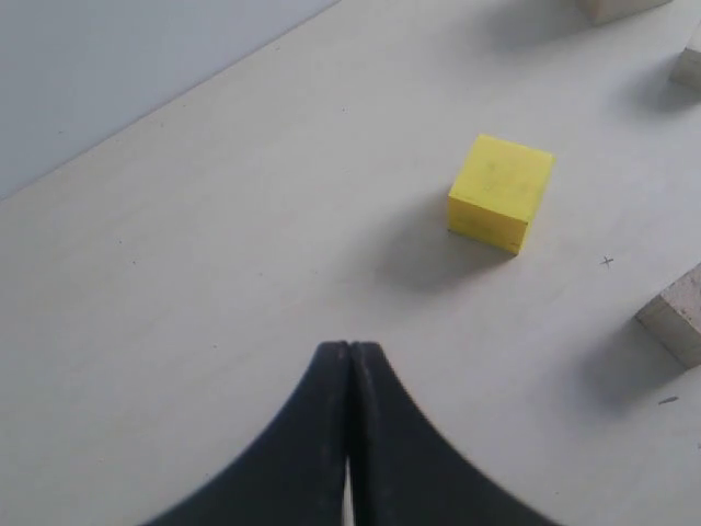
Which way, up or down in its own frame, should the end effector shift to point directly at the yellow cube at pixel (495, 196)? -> For pointing at the yellow cube at pixel (495, 196), the required vertical shift in the gripper's own frame is down.
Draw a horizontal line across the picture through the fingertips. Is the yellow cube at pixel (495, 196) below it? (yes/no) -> No.
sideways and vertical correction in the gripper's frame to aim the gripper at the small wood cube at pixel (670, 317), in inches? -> It's 8.3 in to the right and 4.0 in down in the gripper's frame.
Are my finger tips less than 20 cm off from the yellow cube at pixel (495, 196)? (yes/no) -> No.
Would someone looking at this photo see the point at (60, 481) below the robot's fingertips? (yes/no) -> Yes.
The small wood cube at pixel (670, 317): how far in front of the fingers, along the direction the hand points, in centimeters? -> It's 21.6 cm.
